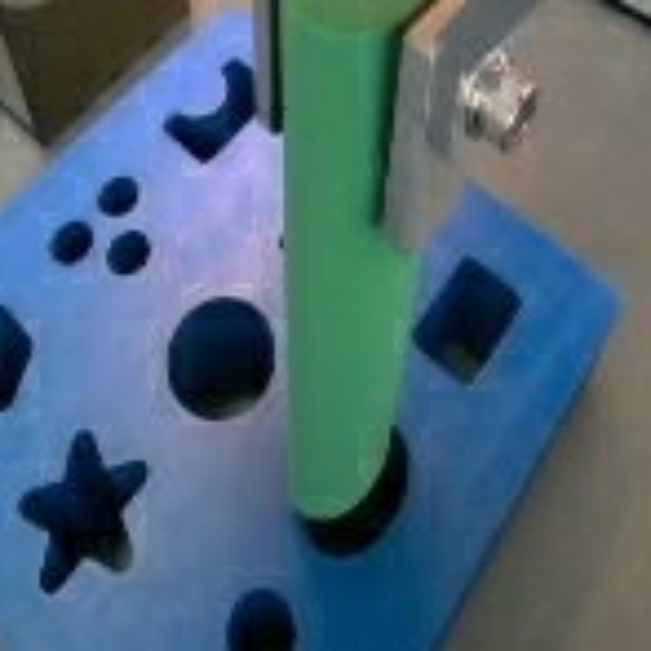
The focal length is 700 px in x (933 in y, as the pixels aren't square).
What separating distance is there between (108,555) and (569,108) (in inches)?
12.08

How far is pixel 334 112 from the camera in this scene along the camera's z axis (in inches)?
4.87

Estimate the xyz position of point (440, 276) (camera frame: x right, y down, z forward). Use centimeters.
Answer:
(4.8, -1.5, 29.1)

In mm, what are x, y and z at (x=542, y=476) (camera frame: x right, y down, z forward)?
(94, 49, 306)

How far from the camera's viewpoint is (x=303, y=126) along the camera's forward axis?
130 millimetres

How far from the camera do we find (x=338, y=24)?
0.115 m

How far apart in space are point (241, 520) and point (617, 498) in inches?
6.49

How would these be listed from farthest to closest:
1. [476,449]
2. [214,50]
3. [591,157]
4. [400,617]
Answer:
[591,157] → [214,50] → [476,449] → [400,617]

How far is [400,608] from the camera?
9.17 inches

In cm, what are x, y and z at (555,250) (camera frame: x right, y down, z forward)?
(9.8, -2.4, 29.5)

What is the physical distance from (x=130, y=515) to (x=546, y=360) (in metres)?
0.163

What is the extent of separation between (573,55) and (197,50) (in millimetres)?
230

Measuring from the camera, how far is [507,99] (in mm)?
106

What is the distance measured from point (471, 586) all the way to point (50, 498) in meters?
0.157

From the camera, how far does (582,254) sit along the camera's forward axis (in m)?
0.357

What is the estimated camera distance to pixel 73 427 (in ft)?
0.855

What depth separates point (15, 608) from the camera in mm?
232

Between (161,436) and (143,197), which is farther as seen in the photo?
(143,197)

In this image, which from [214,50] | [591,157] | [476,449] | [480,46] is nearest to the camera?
[480,46]

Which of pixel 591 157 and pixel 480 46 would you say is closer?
pixel 480 46

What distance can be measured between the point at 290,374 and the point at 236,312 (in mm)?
103

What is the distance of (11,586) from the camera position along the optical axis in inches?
9.25

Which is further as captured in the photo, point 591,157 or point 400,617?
point 591,157
